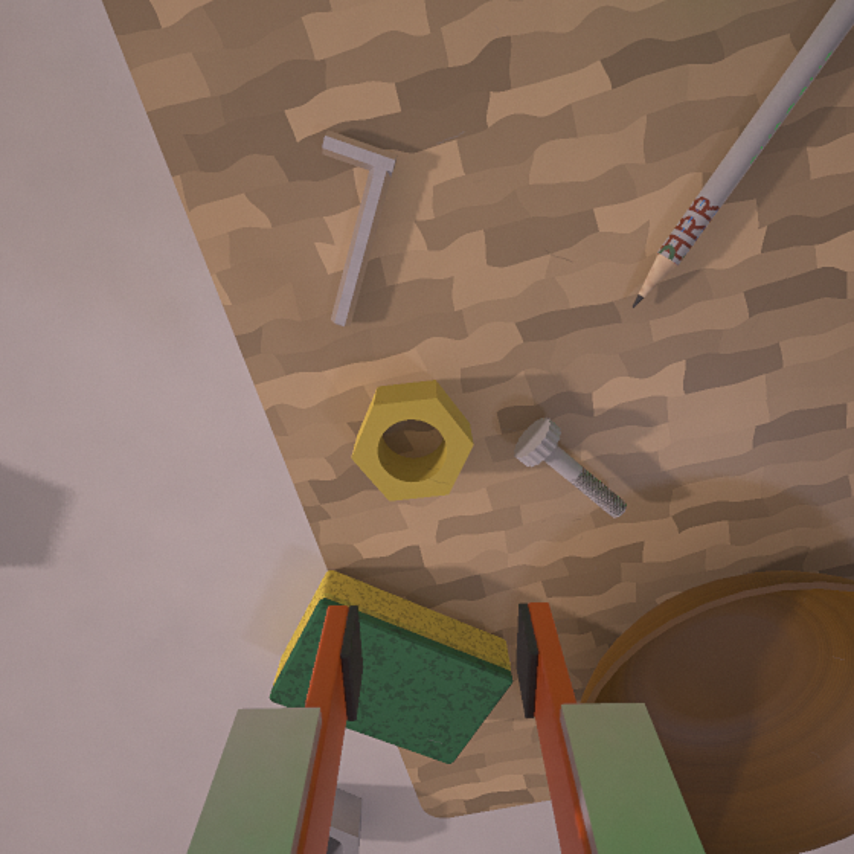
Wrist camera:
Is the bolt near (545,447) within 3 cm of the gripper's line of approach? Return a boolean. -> false
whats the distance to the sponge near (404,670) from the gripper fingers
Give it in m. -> roughly 0.116 m
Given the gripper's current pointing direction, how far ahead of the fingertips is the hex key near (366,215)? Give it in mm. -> roughly 95 mm
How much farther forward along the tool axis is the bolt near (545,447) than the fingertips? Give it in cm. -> roughly 8.2 cm
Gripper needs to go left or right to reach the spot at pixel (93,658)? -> left
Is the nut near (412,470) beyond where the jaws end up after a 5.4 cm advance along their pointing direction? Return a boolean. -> true
